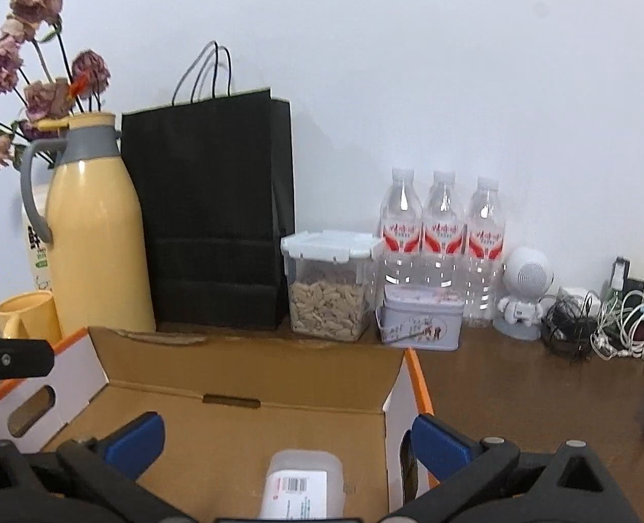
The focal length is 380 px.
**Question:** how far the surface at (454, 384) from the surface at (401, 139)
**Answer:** 35.8 centimeters

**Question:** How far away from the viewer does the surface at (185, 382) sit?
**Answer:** 34.4 centimeters

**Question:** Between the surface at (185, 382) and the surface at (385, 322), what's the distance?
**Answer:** 25.7 centimeters

